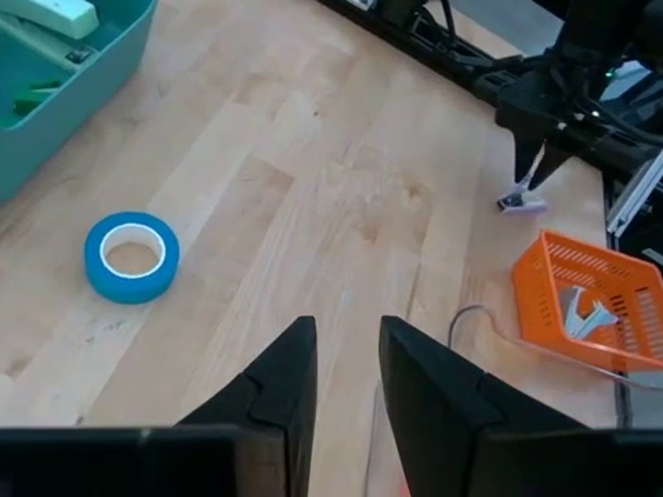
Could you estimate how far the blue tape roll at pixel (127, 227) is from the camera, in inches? 12.4 in
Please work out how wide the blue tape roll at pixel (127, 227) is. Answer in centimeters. 6.0 cm
